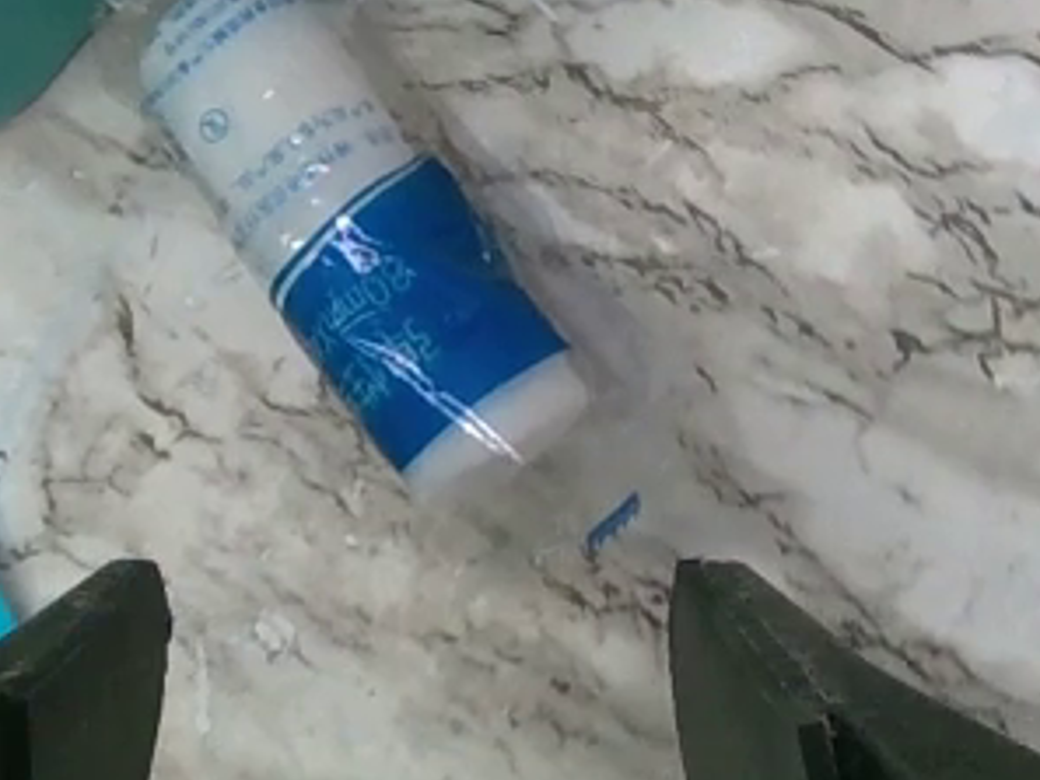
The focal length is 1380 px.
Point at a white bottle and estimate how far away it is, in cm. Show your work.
Pixel: (383, 271)
Edge pixels: (266, 285), (445, 169)
Span in pixels = √((445 - 266)² + (285 - 169)²) = 213 px
Real span ≈ 3.0 cm
Depth = focal length · real span / span in pixels = 1380 · 3.0 / 213 = 19.4 cm
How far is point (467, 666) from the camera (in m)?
0.22
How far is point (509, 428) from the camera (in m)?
0.19
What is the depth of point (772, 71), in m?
0.20
